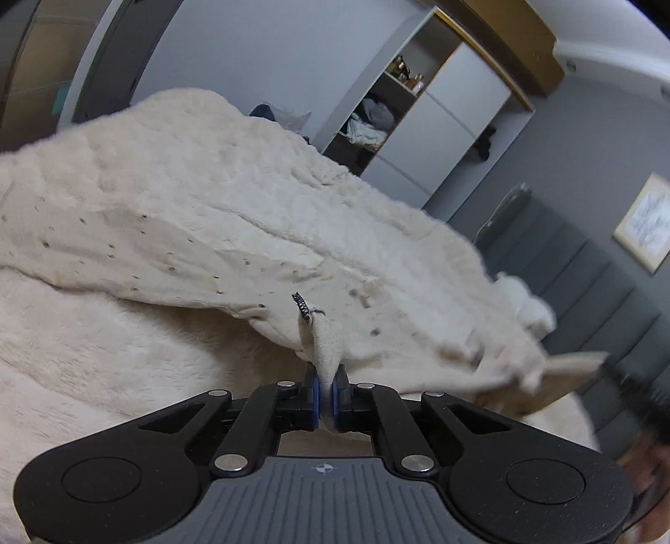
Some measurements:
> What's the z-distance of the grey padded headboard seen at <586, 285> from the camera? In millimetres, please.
About 1118mm.
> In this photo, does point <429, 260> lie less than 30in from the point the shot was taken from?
No.
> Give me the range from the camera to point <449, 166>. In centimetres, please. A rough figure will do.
Maybe 209cm.
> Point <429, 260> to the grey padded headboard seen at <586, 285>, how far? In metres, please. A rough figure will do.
About 0.83m.
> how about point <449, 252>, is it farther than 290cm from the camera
No.
